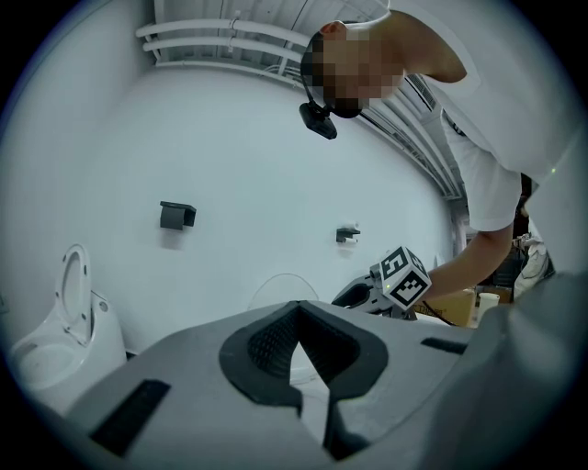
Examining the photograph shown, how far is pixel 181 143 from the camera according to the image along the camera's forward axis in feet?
2.204

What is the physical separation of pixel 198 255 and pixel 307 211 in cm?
74.7

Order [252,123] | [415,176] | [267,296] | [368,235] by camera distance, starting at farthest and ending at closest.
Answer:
[415,176] > [368,235] > [252,123] > [267,296]

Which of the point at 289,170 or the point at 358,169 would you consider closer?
the point at 289,170

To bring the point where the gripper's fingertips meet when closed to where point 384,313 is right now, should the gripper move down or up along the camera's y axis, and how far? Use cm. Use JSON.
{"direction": "down", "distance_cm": 9.2}

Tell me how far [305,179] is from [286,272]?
678 mm

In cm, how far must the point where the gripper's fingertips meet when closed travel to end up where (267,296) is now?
47.2

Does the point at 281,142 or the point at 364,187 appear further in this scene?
the point at 364,187

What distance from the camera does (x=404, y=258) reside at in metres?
0.192

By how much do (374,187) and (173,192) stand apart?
170.3 centimetres

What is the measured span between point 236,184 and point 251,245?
1.299 ft

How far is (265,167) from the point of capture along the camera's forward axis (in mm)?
880

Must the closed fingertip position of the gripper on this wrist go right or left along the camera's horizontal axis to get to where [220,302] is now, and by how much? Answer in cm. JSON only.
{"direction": "left", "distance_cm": 44.2}

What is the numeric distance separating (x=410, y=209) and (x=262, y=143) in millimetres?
2002

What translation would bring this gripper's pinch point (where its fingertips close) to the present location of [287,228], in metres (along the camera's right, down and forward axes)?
(-0.053, -0.091, 0.796)

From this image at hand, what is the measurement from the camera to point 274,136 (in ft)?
3.027

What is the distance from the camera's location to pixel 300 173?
3.212 ft

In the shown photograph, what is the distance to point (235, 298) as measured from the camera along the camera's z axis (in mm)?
747

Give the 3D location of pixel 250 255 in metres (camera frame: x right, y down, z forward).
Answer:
(-0.261, 0.131, 0.804)

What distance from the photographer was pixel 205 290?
0.688 meters

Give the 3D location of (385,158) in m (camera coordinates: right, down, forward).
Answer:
(1.178, -0.977, 1.472)

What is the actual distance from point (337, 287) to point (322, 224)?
51.0cm

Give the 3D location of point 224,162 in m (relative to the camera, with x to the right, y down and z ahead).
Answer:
(-0.445, -0.463, 0.780)

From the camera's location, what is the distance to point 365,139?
4.430 ft

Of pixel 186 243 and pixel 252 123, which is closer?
pixel 186 243

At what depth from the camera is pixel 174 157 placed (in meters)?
0.655

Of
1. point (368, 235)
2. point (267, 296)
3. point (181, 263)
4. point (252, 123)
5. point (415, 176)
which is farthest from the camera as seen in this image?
point (415, 176)
